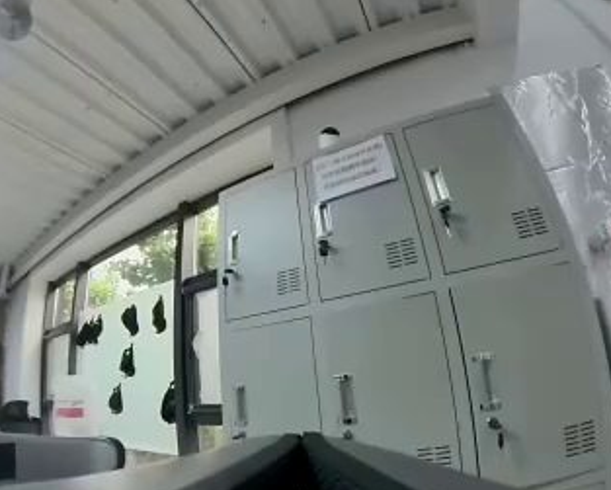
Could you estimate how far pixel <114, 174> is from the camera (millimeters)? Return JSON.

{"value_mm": 2187}

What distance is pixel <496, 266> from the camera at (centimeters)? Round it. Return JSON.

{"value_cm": 55}

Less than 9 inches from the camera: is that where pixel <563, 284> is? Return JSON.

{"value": false}

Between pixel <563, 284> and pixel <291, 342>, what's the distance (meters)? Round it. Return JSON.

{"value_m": 0.62}

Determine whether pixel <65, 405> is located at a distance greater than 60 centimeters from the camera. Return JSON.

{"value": true}

